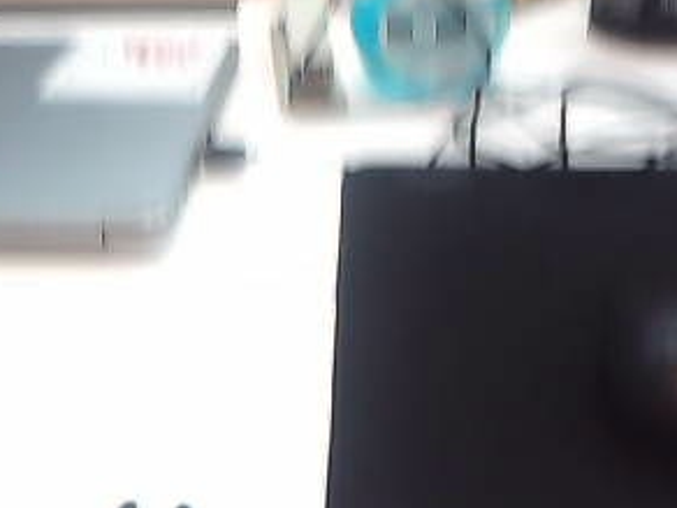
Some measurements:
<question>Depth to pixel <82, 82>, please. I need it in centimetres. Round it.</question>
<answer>Estimated at 55 cm.</answer>
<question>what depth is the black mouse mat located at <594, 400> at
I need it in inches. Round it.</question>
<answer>Maybe 14 in.</answer>
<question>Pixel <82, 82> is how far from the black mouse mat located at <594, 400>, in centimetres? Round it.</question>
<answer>Roughly 32 cm in a straight line.</answer>
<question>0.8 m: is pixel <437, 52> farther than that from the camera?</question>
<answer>No.</answer>
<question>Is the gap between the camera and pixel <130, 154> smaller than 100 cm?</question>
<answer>Yes.</answer>
